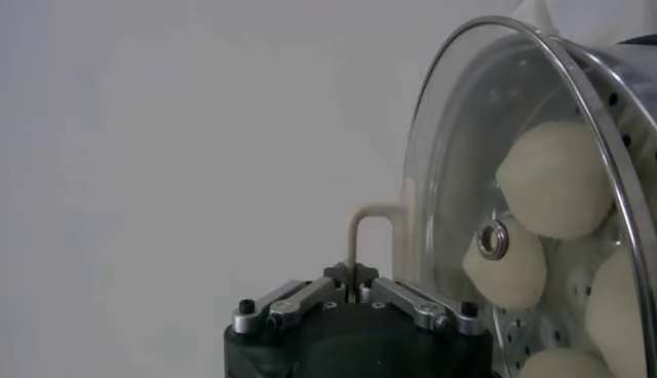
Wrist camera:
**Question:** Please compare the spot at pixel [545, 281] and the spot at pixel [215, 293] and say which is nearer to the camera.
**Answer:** The spot at pixel [545, 281]

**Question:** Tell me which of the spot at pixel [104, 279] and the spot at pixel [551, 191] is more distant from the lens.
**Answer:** The spot at pixel [104, 279]

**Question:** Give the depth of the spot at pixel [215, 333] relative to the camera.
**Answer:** 0.525 metres

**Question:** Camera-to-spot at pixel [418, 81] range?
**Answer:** 0.559 metres

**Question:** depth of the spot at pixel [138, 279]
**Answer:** 0.535 metres

